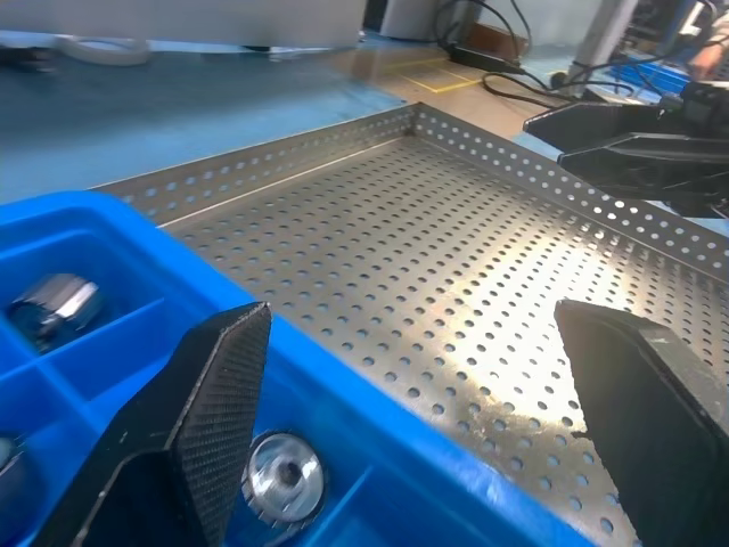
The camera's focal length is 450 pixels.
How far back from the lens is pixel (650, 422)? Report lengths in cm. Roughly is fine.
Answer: I'd say 7 cm.
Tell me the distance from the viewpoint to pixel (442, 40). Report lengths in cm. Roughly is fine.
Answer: Its depth is about 98 cm.
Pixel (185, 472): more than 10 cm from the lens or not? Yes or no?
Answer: no
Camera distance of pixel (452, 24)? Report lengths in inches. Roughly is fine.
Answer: Roughly 40 in from the viewpoint.
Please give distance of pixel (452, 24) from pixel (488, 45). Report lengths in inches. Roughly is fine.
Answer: approx 4 in
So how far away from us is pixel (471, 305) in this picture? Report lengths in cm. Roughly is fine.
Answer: Roughly 30 cm from the viewpoint.
